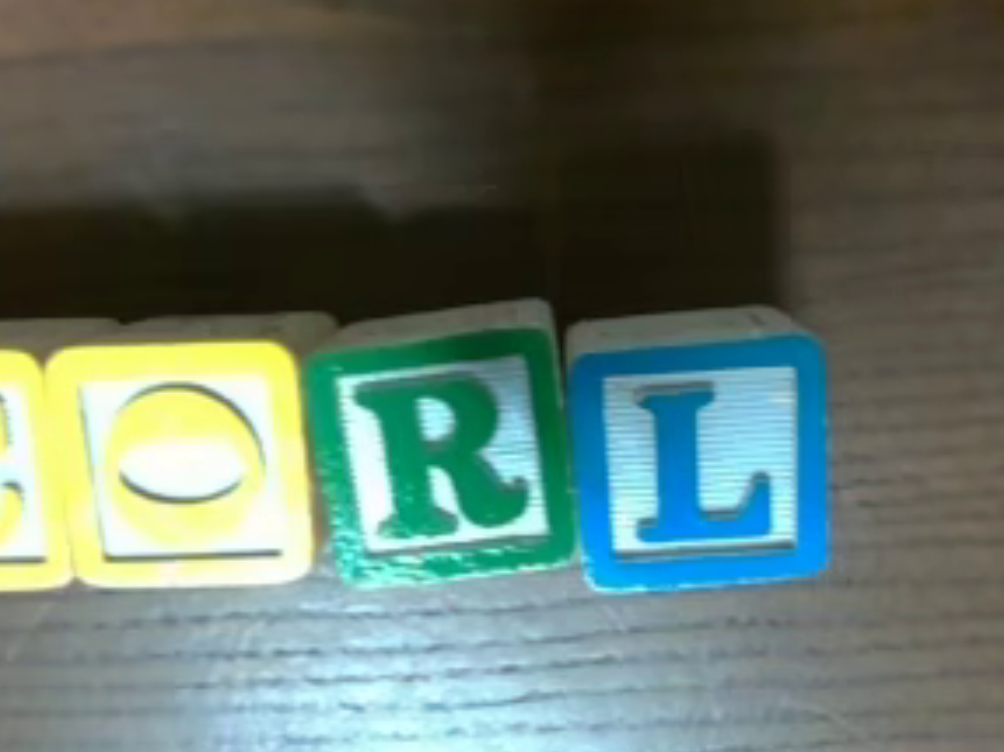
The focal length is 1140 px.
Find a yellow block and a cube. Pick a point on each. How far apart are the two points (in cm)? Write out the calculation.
Yellow block: at (173, 414), depth ≈ 13.4 cm
Cube: at (694, 382), depth ≈ 13.4 cm
Difference across the image ≈ 6.2 cm
Depth difference = 13.4 - 13.4 = 0.0 cm
Total distance = √(difference across the image² + depth difference²) = √(6.2² + 0.0²) = 6.2 cm
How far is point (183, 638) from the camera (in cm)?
17.4
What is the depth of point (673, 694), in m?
0.177
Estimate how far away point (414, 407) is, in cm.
13.4
